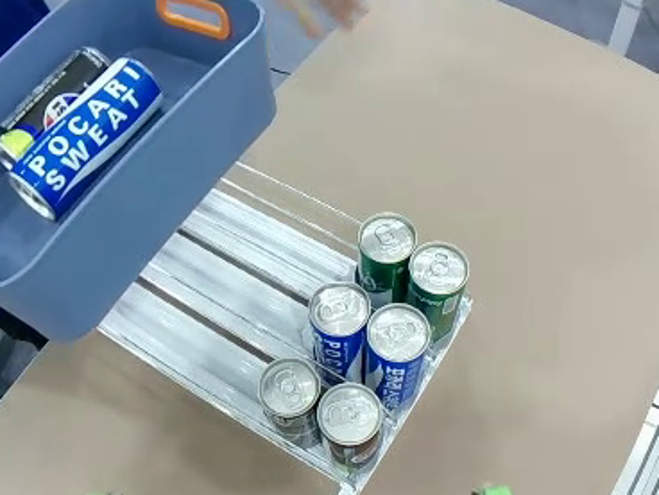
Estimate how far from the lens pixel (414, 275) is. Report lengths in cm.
54

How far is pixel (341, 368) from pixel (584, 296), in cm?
30

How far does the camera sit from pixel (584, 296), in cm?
68

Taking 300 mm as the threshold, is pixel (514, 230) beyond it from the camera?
Yes

